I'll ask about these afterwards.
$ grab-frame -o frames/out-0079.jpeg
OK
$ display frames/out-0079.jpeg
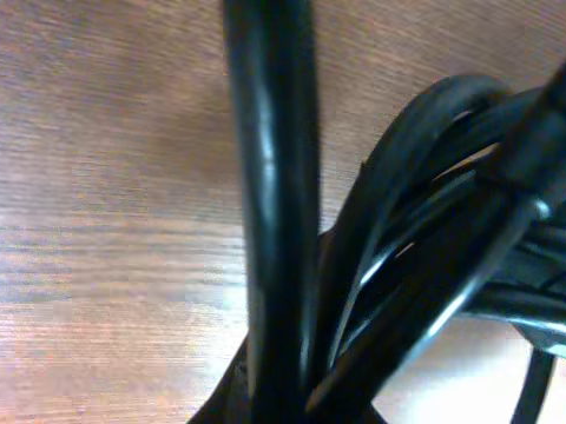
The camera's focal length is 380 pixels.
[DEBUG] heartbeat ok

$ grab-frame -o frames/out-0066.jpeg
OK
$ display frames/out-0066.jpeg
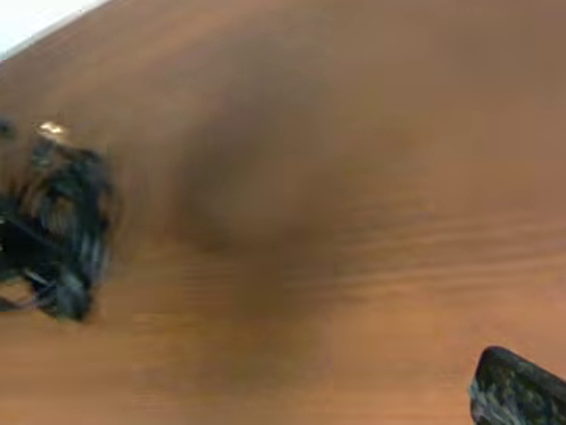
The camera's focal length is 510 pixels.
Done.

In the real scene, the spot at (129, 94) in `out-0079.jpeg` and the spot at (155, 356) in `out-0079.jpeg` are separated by 11cm, point to point.
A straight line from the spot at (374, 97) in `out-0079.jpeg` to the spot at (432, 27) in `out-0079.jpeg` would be 3cm long.
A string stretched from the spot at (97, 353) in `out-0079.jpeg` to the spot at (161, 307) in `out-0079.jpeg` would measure 3cm.
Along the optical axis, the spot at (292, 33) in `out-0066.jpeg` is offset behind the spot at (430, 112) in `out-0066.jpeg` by 9cm.
